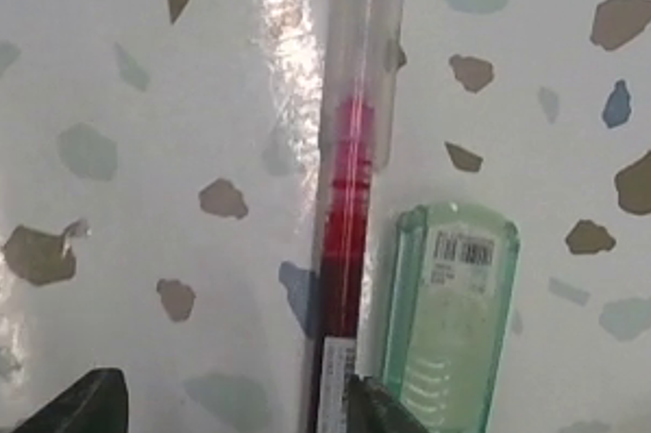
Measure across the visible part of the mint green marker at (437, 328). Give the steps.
Physical size: about 2.5 cm
Edge pixels: (386, 321), (500, 338)
Size in the image = sqrt((500 - 386)^2 + (338 - 321)^2) = 115 px
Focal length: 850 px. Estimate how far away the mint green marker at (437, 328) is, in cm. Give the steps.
Depth = focal length * physical size / size in the image = 850 * 2.5 / 115 = 18.5 cm
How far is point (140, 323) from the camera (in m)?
0.187
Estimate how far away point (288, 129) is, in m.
0.194
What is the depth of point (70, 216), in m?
0.186
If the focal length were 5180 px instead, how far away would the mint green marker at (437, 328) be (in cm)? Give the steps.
Depth = focal length * physical size / size in the image = 5180 * 2.5 / 115 = 112.6 cm
